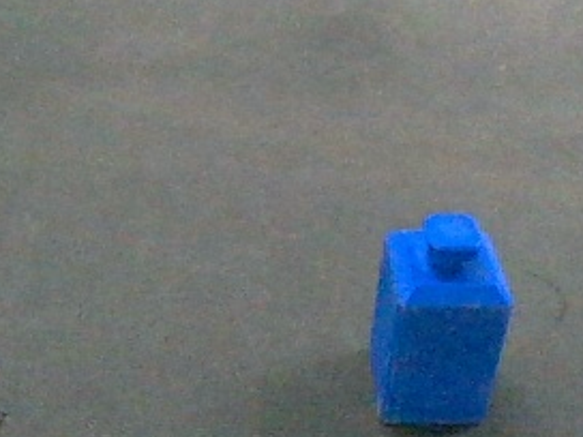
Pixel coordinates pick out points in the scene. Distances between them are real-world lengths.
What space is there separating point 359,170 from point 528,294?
0.141 m

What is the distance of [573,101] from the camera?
2.097ft

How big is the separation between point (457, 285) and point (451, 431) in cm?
7.4

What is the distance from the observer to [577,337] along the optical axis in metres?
0.427

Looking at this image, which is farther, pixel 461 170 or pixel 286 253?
pixel 461 170

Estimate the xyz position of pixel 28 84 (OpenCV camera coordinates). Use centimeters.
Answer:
(-19.0, -9.8, 62.4)

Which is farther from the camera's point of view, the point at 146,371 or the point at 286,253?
the point at 286,253

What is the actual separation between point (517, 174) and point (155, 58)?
0.956 feet

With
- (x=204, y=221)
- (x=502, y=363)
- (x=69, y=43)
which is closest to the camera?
(x=502, y=363)

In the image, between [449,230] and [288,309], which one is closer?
[449,230]

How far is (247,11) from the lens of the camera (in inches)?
29.86

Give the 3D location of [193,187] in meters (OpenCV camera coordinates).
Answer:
(-0.058, -0.019, 0.520)

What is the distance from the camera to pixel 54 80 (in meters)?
0.632

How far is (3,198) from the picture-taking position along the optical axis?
0.503 m

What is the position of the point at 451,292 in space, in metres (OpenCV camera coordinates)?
(0.062, 0.028, 0.339)

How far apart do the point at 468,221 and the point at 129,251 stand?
19.9 centimetres

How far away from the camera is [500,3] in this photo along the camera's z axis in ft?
2.640

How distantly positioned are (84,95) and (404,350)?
35.6cm

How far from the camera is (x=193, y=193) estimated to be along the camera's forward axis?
515mm

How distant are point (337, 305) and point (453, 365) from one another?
3.76 inches

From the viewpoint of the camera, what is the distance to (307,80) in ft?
2.133

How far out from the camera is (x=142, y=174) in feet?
1.744

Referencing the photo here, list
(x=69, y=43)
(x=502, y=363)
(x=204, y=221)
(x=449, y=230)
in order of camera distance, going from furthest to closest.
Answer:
1. (x=69, y=43)
2. (x=204, y=221)
3. (x=502, y=363)
4. (x=449, y=230)
